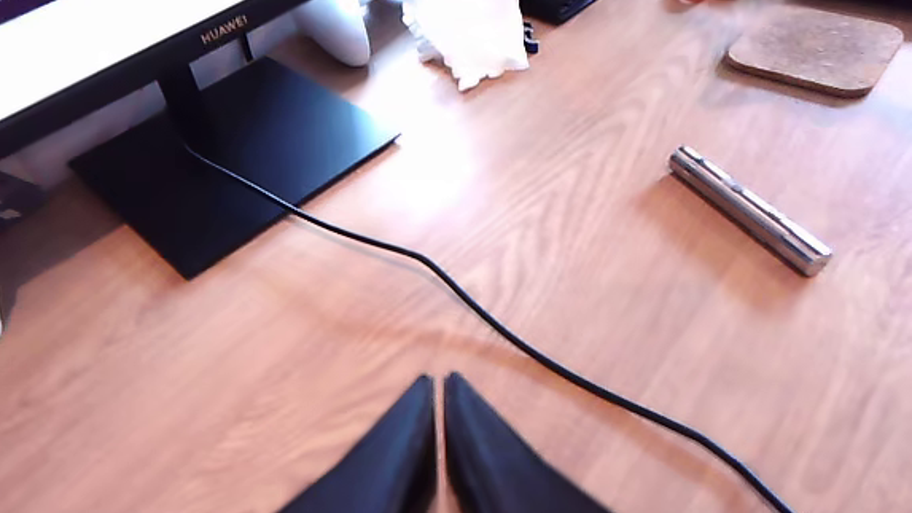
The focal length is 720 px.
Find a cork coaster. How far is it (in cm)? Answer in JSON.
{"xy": [815, 45], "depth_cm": 52.7}
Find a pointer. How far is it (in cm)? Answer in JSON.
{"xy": [747, 209], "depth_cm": 40.4}
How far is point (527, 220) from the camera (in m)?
0.45
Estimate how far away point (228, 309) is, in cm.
42.7
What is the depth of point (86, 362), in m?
0.41
